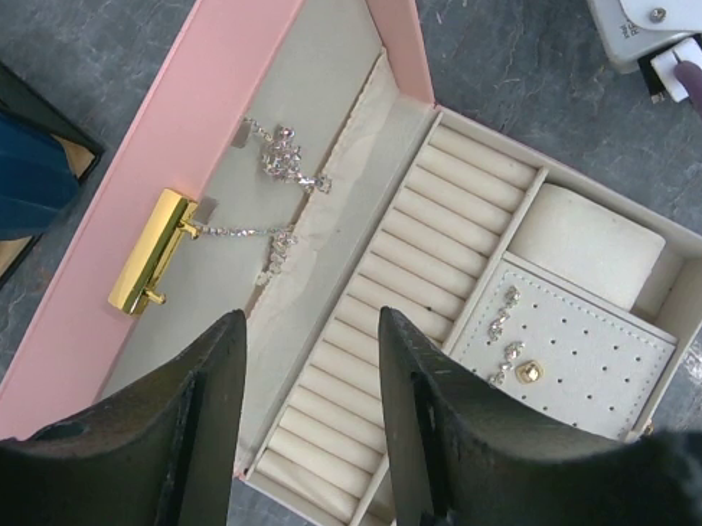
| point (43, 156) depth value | 313 millimetres. |
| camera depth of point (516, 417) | 82 millimetres. |
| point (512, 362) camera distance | 301 millimetres. |
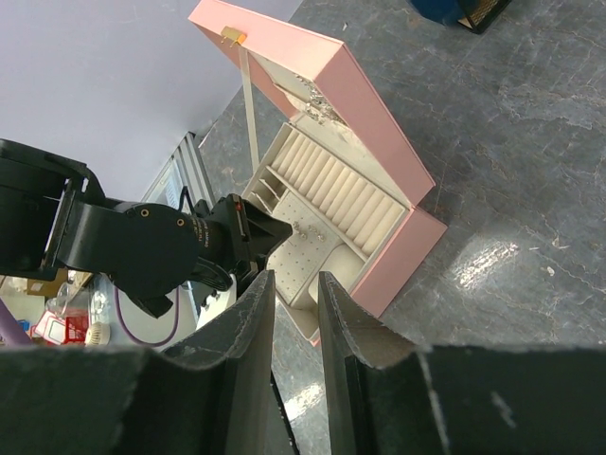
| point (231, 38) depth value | 276 millimetres. |
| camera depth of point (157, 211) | 217 millimetres. |
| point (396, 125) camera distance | 260 millimetres. |
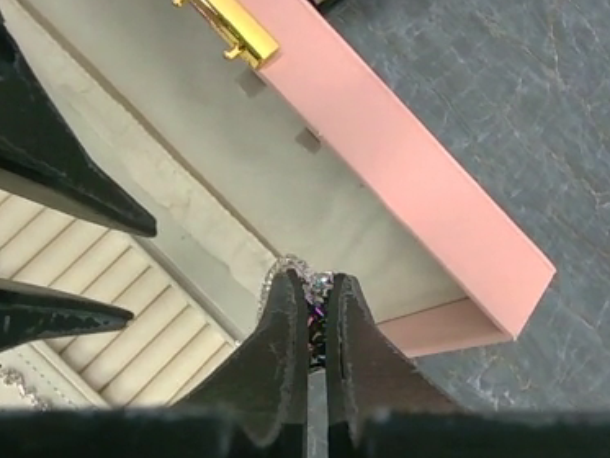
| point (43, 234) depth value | 310 millimetres. |
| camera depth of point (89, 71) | 265 millimetres. |
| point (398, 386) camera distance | 84 millimetres. |
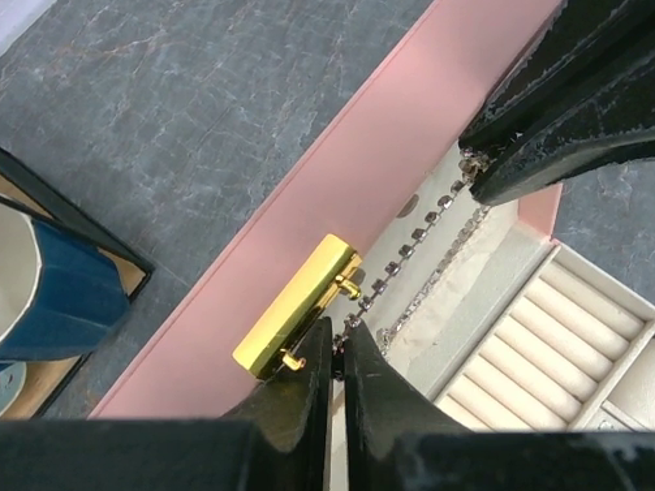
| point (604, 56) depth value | 79 millimetres. |
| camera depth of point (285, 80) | 400 millimetres. |
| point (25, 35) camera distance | 441 millimetres. |
